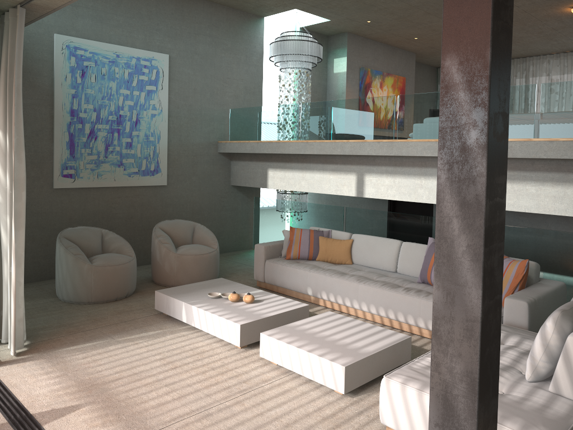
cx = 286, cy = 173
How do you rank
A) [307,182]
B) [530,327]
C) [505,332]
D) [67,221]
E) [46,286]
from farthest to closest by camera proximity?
[307,182], [67,221], [46,286], [530,327], [505,332]

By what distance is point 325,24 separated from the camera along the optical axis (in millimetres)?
9563

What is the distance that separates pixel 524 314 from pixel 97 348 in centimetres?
367

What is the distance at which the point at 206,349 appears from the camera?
14.5ft

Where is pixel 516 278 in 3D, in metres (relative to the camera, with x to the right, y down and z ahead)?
(2.08, 0.95, 4.49)

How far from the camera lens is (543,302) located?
14.2 ft

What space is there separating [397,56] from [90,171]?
7.46 metres

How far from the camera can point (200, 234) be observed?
6999 mm

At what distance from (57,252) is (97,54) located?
286 cm

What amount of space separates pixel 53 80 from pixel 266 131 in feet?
10.4

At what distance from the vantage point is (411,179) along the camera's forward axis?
20.4 feet

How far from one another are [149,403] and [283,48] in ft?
21.9

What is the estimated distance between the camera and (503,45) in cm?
117

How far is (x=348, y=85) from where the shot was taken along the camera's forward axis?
10213 millimetres

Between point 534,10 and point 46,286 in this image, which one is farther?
point 534,10

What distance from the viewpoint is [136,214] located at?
751 cm

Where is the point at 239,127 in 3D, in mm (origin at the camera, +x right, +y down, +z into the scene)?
(-809, -788, 8456)

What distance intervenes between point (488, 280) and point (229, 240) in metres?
7.84

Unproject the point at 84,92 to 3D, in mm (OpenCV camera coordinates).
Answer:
(-2799, -1118, 6843)

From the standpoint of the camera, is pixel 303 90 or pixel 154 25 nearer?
pixel 154 25

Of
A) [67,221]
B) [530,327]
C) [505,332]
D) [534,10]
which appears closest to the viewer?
[505,332]

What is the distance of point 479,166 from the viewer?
115 cm

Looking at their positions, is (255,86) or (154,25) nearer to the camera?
(154,25)
